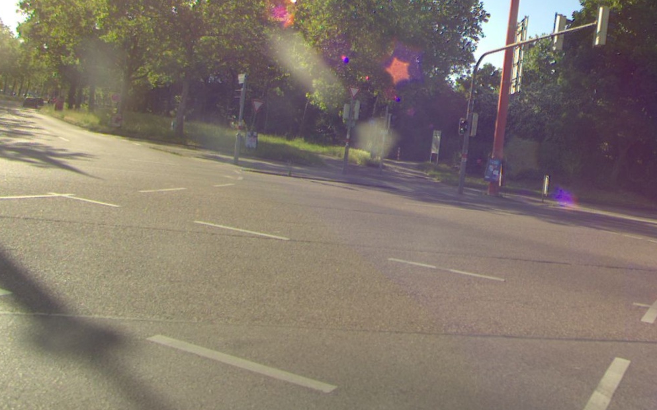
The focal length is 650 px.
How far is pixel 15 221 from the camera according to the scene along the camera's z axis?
8.11 m

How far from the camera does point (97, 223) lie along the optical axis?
8.44 metres

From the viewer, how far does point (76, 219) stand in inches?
338

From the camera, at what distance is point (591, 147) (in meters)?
37.1

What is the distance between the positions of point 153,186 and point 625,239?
33.0ft

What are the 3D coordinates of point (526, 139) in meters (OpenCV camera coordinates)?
(11.82, -3.69, 37.77)

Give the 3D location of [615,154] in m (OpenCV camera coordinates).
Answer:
(16.39, -2.69, 35.17)

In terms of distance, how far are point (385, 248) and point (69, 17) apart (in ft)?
166

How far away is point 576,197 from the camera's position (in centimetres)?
3064

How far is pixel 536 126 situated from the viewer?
3657 cm

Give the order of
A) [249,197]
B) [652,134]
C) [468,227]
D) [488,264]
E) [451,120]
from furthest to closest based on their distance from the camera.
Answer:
1. [451,120]
2. [652,134]
3. [249,197]
4. [468,227]
5. [488,264]

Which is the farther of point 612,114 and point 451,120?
point 451,120

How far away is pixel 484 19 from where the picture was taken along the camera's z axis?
135ft

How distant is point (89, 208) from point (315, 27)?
126 feet

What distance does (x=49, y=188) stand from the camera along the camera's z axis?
38.2ft

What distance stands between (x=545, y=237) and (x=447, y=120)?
3917cm

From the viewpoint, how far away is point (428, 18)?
145ft

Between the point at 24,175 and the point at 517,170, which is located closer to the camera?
the point at 24,175

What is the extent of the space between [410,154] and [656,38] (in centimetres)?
1997

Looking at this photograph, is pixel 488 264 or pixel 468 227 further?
pixel 468 227

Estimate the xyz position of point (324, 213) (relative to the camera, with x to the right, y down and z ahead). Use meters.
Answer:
(-0.04, 0.14, 12.39)

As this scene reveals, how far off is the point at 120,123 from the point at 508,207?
35.7m

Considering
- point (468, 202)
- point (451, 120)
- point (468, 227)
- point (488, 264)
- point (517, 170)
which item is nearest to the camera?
point (488, 264)
